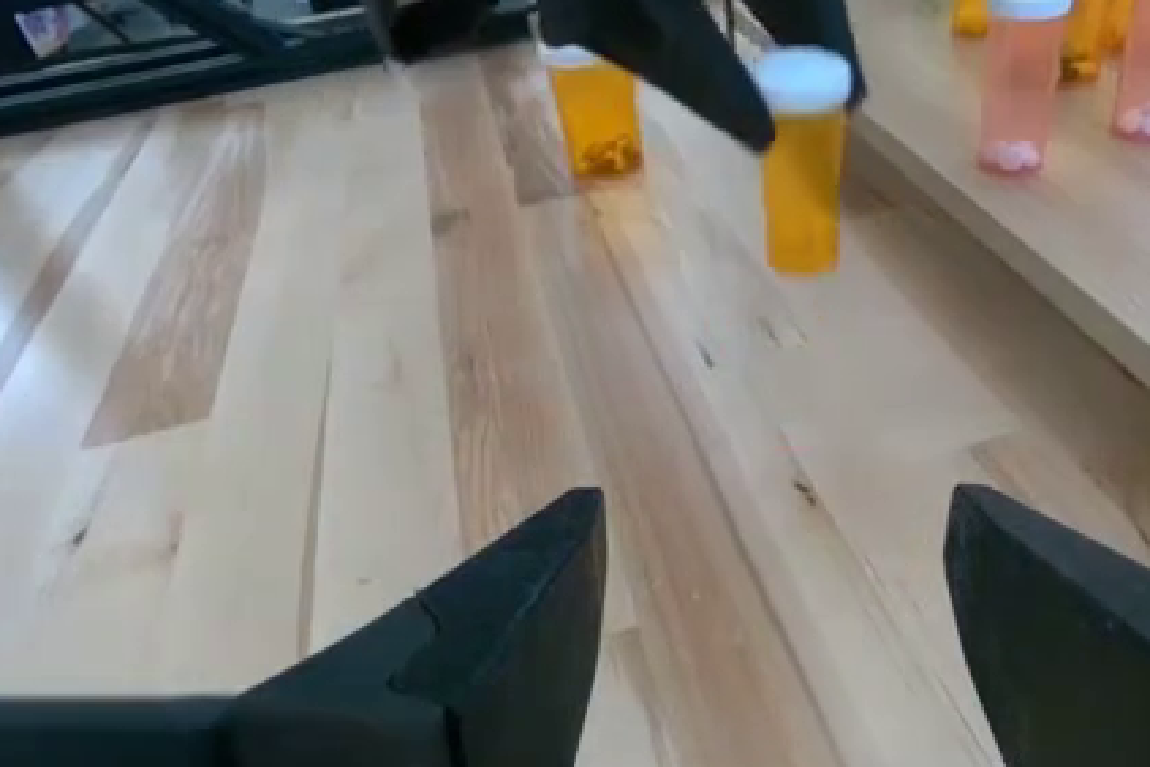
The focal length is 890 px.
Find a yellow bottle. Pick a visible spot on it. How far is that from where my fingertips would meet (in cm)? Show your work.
Where the fingertips would meet: at (786, 527), depth: about 10.9 cm
Yellow bottle: at (800, 72), depth: about 23.3 cm
Forward = object depth - fingertip depth = 23.3 - 10.9 = 12.4 cm
Right of the fingertips: about 1.6 cm
Down from the fingertips: about -9.9 cm
Straight-line distance = sqrt(forward^2 + right^2 + down^2) = sqrt(12.4^2 + 1.6^2 + (-9.9)^2) = 15.9 cm
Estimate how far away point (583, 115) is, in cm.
44.2
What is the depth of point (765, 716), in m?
0.21
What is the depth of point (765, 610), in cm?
23.5
